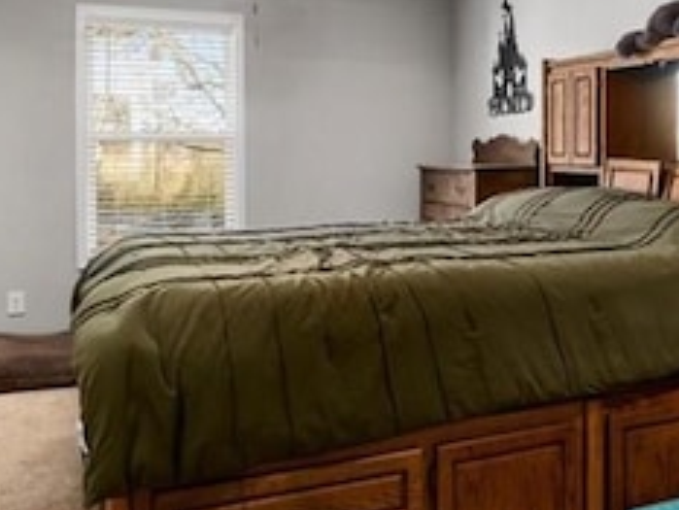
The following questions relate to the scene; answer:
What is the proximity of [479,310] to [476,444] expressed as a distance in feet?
1.17

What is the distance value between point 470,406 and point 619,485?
58cm

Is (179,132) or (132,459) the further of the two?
(179,132)

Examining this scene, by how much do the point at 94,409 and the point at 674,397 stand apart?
1624 mm

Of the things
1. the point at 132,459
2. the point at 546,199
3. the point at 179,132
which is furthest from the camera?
the point at 179,132

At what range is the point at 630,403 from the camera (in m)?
2.50

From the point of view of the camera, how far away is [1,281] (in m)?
5.72

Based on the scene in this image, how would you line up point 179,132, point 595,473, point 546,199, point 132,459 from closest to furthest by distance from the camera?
point 132,459, point 595,473, point 546,199, point 179,132

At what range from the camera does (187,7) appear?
5795 millimetres

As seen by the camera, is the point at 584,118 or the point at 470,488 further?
the point at 584,118

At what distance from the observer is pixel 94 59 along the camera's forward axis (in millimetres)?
5726

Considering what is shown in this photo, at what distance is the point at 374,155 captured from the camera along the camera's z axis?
20.5 feet

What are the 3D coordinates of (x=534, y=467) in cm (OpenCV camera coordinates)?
(56, 59, 242)

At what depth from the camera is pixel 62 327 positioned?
230 inches

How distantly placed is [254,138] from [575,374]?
13.1 feet

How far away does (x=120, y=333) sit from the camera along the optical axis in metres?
2.16

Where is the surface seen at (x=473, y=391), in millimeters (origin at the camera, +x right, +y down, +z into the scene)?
(371, 360, 2319)

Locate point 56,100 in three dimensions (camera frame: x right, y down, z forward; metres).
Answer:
(-1.70, -0.99, 5.65)

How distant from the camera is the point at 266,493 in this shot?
2234 millimetres

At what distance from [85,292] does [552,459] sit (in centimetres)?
157

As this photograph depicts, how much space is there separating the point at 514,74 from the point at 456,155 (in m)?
1.11

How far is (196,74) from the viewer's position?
5919 millimetres

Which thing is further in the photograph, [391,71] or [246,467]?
[391,71]
